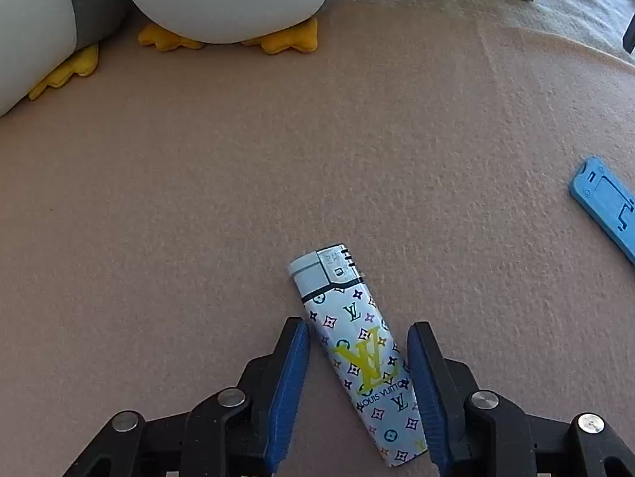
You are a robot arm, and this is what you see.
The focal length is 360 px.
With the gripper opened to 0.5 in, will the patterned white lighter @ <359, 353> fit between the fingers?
No.
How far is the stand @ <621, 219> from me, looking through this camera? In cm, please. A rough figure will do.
Estimated at 16 cm.
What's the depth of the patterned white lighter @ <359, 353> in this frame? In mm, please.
Roughly 116 mm.
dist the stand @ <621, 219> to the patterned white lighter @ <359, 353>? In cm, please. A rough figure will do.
approx 15 cm
